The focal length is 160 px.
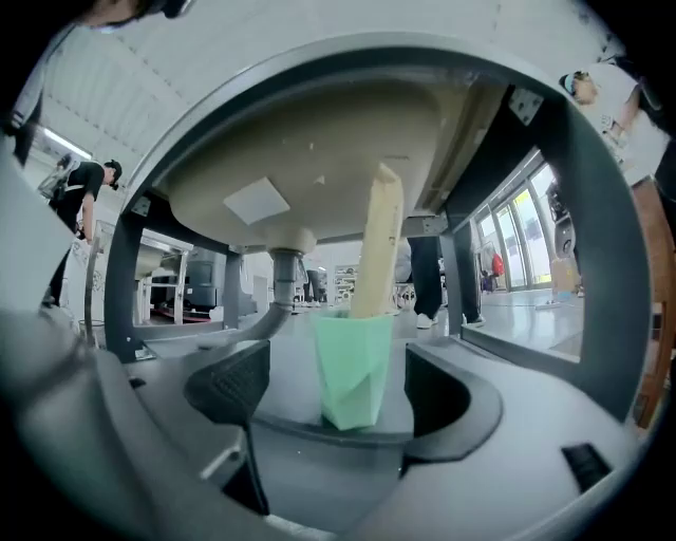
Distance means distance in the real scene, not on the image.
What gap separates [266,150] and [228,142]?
0.04 m

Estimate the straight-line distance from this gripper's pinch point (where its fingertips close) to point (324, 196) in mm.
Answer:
168

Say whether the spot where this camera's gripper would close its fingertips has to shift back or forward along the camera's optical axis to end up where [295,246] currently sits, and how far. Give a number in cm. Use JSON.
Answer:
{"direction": "forward", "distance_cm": 14.2}

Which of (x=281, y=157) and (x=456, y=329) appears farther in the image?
(x=456, y=329)

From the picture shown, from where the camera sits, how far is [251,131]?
4.53 inches

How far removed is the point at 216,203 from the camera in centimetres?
18.9

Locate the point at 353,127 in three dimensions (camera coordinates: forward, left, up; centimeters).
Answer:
(12.2, -1.5, 13.3)

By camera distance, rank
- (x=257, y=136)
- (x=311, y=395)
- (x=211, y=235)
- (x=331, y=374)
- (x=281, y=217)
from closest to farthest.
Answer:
(x=331, y=374) → (x=257, y=136) → (x=311, y=395) → (x=281, y=217) → (x=211, y=235)

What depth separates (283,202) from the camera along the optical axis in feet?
0.61

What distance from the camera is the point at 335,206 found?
8.40 inches

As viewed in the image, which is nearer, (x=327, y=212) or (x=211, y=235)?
(x=327, y=212)

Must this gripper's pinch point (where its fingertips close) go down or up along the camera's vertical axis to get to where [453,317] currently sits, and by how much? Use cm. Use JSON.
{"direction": "down", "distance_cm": 6.5}

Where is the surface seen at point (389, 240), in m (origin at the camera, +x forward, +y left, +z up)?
(0.104, -0.035, 0.019)

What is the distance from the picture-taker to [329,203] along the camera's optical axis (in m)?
0.21

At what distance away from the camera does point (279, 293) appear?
0.25 m

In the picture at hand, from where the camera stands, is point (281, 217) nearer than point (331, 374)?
No

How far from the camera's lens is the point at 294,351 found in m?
0.31

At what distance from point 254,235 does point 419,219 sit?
0.40 m

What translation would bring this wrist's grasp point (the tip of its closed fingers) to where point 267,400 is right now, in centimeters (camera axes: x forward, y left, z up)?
(2.5, 6.6, -8.7)

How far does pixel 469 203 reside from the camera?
0.782ft

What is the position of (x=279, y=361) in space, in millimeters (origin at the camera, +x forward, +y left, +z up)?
(248, 102, -165)

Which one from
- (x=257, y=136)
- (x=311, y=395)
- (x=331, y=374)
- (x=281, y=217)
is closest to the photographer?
(x=331, y=374)

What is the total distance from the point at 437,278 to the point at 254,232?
3.580 ft

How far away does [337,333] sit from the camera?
0.10 meters

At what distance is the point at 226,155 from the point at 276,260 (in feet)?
0.55

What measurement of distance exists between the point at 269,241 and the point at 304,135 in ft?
0.54

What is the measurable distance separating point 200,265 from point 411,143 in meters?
1.34
